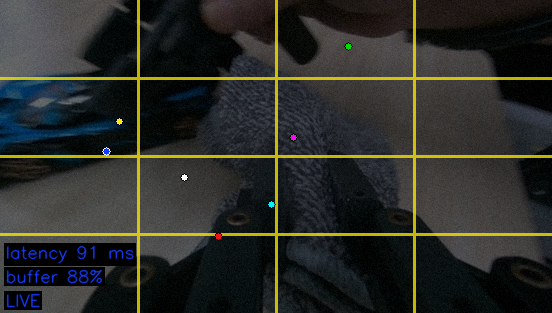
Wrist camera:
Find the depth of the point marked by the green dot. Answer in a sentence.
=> Relative to the camera, the point marked by the green dot sits at a depth of 305mm.
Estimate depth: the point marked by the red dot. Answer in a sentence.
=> The point marked by the red dot has a depth from the camera of 63mm.
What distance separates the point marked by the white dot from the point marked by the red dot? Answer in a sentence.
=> The segment joining the point marked by the white dot and the point marked by the red dot has a length of 122mm.
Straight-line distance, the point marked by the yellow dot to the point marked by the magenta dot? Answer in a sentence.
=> Measured in 3D, the distance from the point marked by the yellow dot to the point marked by the magenta dot is 122mm.
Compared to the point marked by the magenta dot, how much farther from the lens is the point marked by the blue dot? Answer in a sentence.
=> The distance from the camera to the point marked by the blue dot minus the distance to the point marked by the magenta dot comes out to 72mm.
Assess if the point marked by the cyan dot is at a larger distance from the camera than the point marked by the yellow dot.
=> no
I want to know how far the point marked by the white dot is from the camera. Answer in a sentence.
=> The z-distance from the camera to the point marked by the white dot is 176mm.
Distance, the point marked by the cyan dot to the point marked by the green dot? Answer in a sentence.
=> The straight-line distance between the point marked by the cyan dot and the point marked by the green dot is 279mm.
